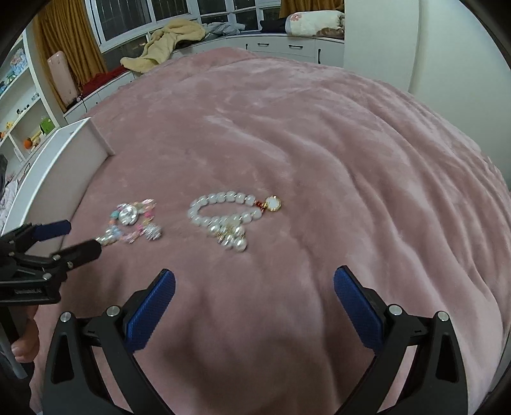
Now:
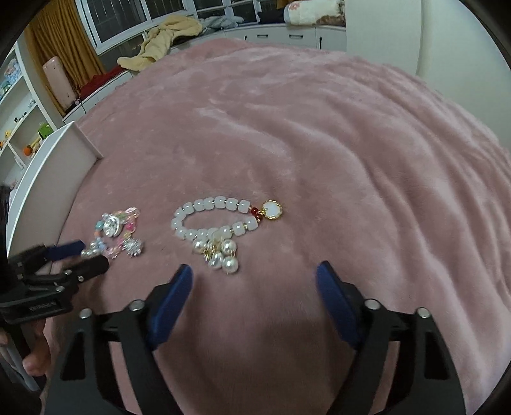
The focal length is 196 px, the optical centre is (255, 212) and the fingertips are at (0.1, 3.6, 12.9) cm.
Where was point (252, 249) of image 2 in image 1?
[257, 233]
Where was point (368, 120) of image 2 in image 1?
[354, 134]
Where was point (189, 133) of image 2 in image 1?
[199, 137]
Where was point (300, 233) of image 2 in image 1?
[295, 222]
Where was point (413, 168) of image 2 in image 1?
[389, 173]
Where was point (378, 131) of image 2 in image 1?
[361, 143]
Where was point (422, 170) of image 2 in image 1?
[397, 175]
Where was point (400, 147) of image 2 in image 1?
[379, 156]
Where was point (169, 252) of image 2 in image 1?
[186, 235]
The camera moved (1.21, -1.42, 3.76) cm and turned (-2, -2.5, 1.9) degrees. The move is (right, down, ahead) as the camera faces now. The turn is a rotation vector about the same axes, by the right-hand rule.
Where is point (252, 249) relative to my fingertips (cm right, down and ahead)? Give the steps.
Same point in image 1: (257, 233)
Lens distortion: small
Without the rotation = (257, 233) rotated by (2, 2.5, -1.9) degrees = (266, 226)
Shift in y = 226 - 249 = -23 px
Pixels from centre = 226 - 212 = 14 px
Depth = (focal length * move down - pixels from centre * move ahead) / shift = (196 * (-1.42) - 14 * 3.76) / (-23) = (-278.32 - 52.64) / (-23) = -330.96 / (-23) = 14.4 cm
Right of the camera = (x - centre x) * depth / focal length = (252 - 255) * 14.4 / 196 = -0.2 cm
Down from the camera = (y - centre y) * depth / focal length = (249 - 212) * 14.4 / 196 = 2.7 cm
Offset = (right, down, depth) - fingertips = (-0.2, 2.7, 14.4) - (0.1, 3.6, 12.9) = (-0.3, -0.9, 1.5) cm
Between the fingers? no
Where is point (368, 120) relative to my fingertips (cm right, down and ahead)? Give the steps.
Same point in image 1: (354, 134)
Lens distortion: too large to triangulate
Depth by eye ≈ 17.3 cm
Right of the camera ≈ 12.4 cm
Down from the camera ≈ -10.1 cm
Offset = (right, down, depth) - fingertips = (12.4, -10.1, 17.3) - (0.1, 3.6, 12.9) = (12.3, -13.7, 4.4) cm
Between the fingers? no
